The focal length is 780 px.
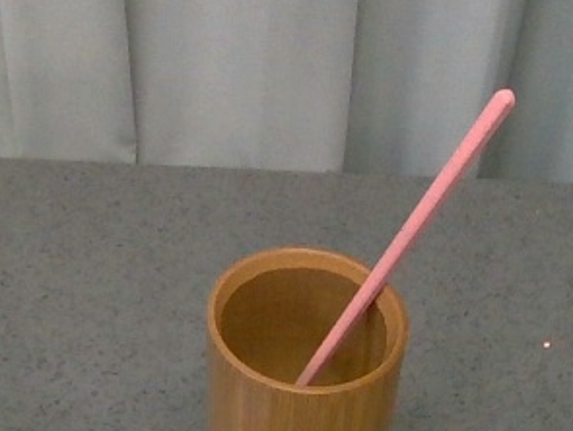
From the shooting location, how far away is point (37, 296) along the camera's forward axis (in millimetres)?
502

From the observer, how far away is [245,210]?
0.589m

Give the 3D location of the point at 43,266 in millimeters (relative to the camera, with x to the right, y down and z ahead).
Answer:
(-167, 36, 524)

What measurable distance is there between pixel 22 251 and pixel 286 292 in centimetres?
25.1

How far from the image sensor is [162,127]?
0.633 meters

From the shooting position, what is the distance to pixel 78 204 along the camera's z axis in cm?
57.9

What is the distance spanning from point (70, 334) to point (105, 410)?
0.063 metres

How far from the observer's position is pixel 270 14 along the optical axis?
1.814 feet

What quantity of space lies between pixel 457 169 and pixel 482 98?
322mm

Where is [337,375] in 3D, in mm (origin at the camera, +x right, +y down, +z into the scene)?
(22, 72, 370)

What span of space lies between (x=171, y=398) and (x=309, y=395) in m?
0.171

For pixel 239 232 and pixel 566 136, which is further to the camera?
pixel 566 136

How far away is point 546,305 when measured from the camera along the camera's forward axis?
0.531 meters

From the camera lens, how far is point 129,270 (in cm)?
52.7

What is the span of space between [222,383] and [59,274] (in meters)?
0.242

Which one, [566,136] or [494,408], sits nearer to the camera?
[494,408]

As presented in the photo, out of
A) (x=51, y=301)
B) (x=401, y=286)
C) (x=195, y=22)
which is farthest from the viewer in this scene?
(x=195, y=22)

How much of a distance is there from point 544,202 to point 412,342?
7.86 inches

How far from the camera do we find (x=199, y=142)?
63.6 cm

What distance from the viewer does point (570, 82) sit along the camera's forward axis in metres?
0.643

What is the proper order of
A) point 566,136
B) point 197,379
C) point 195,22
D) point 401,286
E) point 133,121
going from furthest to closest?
1. point 566,136
2. point 133,121
3. point 195,22
4. point 401,286
5. point 197,379

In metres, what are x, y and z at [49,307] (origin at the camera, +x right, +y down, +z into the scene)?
(-0.152, 0.059, 0.493)

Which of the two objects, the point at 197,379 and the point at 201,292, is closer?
the point at 197,379
